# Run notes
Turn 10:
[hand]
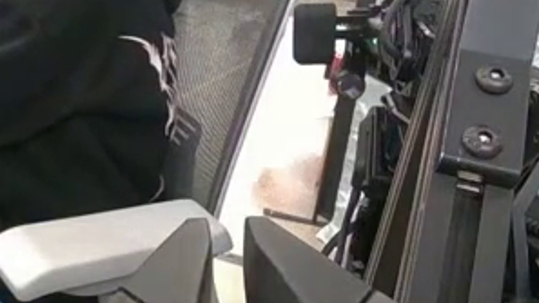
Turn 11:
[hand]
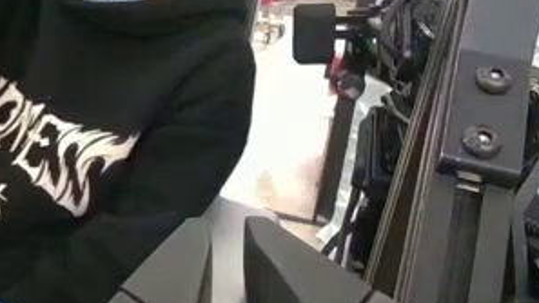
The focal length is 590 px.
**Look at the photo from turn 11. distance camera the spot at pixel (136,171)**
45.0 centimetres from the camera.

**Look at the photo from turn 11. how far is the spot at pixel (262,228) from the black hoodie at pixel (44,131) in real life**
They're about 38.4 centimetres apart.

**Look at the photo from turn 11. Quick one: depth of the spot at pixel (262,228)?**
Depth: 10.1 centimetres.

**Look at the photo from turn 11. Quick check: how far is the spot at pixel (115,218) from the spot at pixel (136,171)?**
Best guess: 4.0 centimetres.

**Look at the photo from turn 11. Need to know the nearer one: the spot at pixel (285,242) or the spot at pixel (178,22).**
The spot at pixel (285,242), it seems.

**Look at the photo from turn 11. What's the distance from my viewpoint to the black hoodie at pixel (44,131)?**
44.1 centimetres or so.

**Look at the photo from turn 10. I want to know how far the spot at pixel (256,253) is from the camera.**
Roughly 9.3 centimetres from the viewpoint.

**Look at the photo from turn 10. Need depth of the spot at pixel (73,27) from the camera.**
48.4 centimetres or so.

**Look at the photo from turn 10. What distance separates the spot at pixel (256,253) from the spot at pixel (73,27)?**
44.2 centimetres or so.

